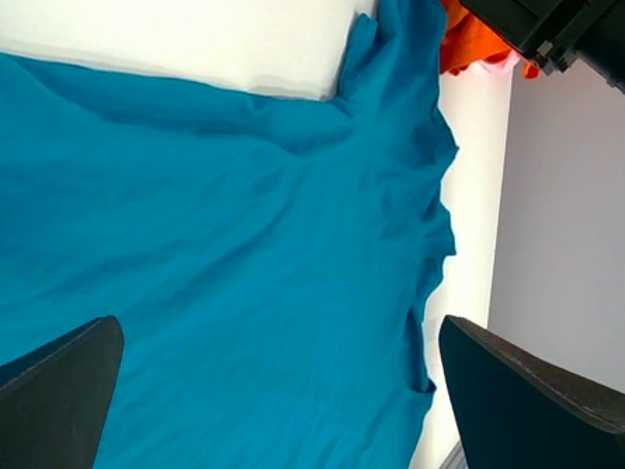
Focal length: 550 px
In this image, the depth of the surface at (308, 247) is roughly 38 cm.
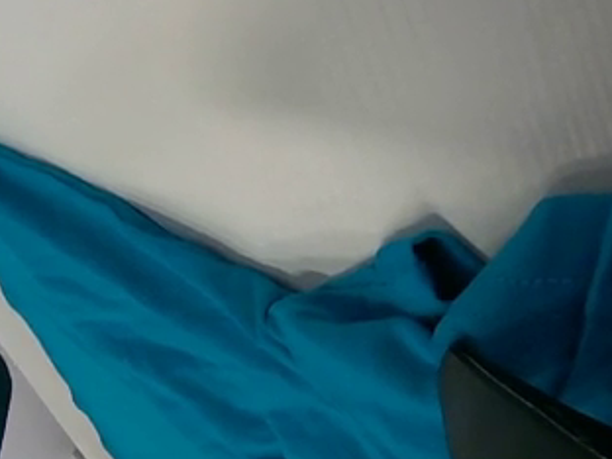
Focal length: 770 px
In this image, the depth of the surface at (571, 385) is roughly 13 cm.
